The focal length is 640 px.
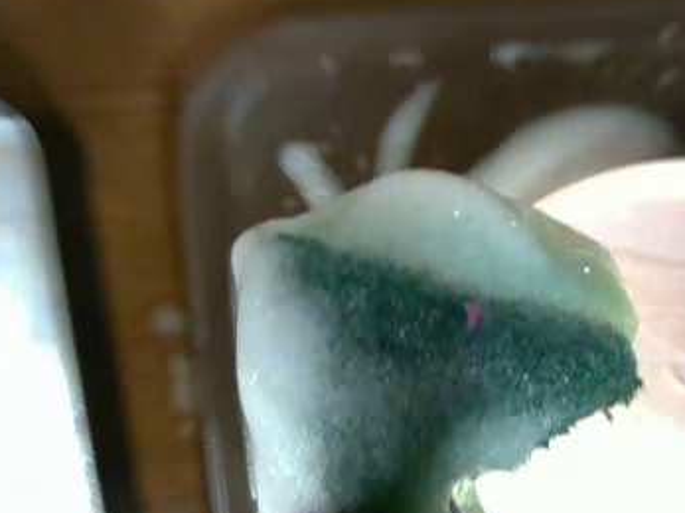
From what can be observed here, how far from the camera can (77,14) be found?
0.830 feet

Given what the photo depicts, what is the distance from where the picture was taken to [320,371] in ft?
0.280

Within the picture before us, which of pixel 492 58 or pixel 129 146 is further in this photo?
pixel 129 146

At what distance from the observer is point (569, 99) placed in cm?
22.5

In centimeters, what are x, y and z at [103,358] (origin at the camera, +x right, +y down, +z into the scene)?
(-9.9, 4.3, 27.5)

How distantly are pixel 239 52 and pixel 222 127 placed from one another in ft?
0.093

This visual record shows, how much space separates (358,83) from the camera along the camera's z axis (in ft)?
0.776

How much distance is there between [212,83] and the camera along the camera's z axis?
247mm

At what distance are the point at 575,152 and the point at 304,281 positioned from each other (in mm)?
172

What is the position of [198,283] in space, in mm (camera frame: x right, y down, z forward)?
(-57, 11, 262)

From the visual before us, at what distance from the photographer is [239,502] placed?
0.274m

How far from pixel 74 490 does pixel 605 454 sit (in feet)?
0.739

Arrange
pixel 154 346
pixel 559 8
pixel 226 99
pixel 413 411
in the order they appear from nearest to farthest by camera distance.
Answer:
pixel 413 411 < pixel 559 8 < pixel 226 99 < pixel 154 346

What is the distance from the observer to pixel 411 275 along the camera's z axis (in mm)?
86

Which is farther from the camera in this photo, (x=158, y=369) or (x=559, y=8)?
(x=158, y=369)

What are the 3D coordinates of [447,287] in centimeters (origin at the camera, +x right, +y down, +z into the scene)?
(1.4, 0.4, 8.6)

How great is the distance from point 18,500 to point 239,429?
10.9 cm

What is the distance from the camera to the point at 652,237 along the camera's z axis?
0.226 metres

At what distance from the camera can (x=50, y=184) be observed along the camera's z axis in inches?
10.44

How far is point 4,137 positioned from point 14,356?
0.091m

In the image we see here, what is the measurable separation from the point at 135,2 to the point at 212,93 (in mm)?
45

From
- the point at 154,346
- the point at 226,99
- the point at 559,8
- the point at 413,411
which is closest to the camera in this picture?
the point at 413,411

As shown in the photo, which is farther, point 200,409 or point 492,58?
point 200,409
